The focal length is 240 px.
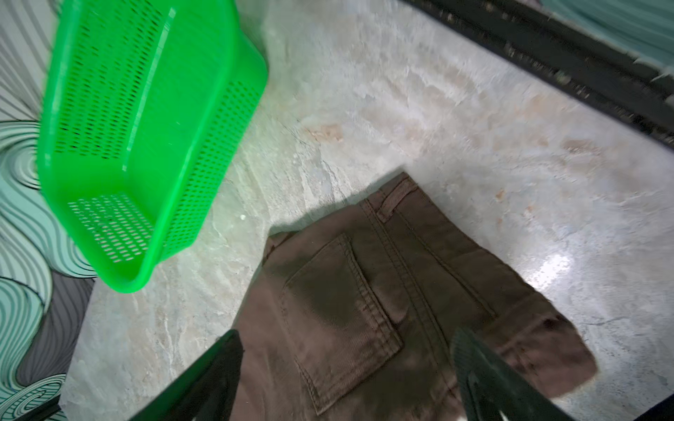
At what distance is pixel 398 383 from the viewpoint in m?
0.156

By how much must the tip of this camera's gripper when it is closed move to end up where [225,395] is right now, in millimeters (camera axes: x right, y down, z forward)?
(-41, 10, -13)

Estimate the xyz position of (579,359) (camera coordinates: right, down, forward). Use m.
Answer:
(0.129, 0.079, 0.131)

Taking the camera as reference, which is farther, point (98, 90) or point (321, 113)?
point (98, 90)

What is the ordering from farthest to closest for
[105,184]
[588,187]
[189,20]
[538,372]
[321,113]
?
[105,184] → [189,20] → [321,113] → [588,187] → [538,372]

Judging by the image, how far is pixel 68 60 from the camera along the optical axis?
306mm

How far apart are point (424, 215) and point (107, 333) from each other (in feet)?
2.300

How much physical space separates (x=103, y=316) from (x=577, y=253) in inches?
32.13

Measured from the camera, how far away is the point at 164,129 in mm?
376

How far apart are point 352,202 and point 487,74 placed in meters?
0.181

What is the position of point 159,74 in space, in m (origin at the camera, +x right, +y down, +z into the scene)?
(-0.290, -0.193, 0.366)

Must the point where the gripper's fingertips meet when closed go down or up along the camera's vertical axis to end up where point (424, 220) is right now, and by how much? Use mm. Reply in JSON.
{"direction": "up", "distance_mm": 39}

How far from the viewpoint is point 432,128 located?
0.819 feet

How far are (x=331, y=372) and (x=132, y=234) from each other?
0.374m

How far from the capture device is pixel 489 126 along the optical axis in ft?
0.761

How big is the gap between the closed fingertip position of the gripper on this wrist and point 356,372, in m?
0.107

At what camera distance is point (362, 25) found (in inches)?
10.37

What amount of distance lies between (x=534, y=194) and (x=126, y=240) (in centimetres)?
53.0

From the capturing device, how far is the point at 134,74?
1.179 feet

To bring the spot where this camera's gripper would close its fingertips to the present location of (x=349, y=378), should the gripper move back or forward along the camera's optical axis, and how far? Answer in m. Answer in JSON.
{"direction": "forward", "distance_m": 0.086}

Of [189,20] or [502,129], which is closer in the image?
[502,129]

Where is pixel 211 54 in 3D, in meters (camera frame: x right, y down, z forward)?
(-0.190, -0.201, 0.330)

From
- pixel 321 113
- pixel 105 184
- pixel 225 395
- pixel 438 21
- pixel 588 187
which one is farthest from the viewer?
pixel 105 184

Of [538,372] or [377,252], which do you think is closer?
[538,372]

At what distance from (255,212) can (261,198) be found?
0.022 meters

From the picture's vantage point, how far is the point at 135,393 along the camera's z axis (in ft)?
1.638

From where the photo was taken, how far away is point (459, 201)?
24.8 centimetres
